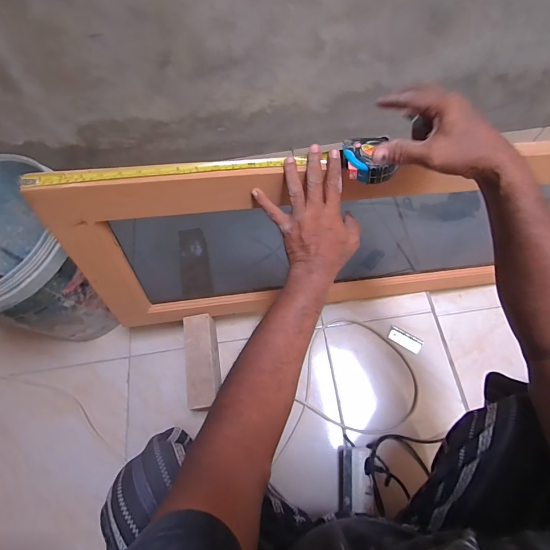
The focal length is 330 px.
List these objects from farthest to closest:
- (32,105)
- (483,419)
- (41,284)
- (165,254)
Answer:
(165,254) → (32,105) → (41,284) → (483,419)

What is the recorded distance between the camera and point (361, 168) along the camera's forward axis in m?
0.444

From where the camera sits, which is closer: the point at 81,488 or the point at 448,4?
the point at 448,4

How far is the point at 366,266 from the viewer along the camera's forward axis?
0.928 m

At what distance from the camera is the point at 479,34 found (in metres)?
0.744

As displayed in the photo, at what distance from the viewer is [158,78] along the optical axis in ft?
2.359

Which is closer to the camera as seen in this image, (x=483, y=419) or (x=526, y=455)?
(x=526, y=455)

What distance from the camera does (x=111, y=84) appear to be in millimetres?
711

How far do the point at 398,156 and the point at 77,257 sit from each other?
505 mm

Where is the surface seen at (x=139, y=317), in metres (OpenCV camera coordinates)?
(-0.297, 0.093, 0.730)

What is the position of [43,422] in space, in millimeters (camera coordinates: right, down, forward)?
(-562, 359, 811)

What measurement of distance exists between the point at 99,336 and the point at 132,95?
595 millimetres

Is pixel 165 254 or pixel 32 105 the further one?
pixel 165 254

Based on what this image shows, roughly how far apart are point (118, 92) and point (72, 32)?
0.129 meters

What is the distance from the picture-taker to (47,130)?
0.796 meters

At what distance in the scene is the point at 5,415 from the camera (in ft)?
2.691

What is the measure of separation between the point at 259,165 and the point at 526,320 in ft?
1.289

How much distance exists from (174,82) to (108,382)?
72.2 centimetres

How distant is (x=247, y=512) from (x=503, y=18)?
102.4cm

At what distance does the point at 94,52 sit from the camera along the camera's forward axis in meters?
0.649

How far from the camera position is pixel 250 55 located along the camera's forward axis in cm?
70.8

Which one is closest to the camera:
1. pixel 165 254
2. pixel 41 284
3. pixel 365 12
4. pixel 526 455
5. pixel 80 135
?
pixel 526 455

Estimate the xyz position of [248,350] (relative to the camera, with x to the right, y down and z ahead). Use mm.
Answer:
(-32, 91, 404)
